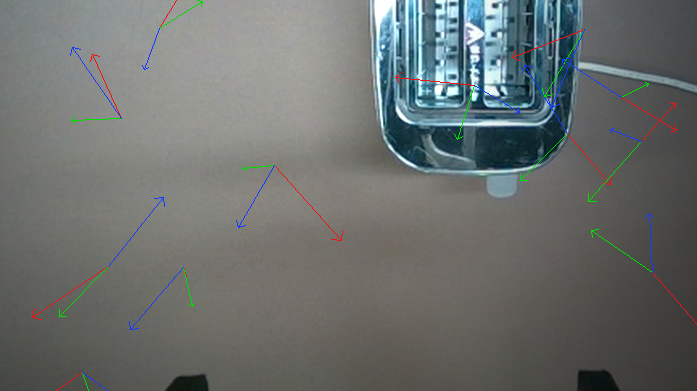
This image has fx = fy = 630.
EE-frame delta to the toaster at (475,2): right by 0.044m, up by 0.139m, forward by 0.315m
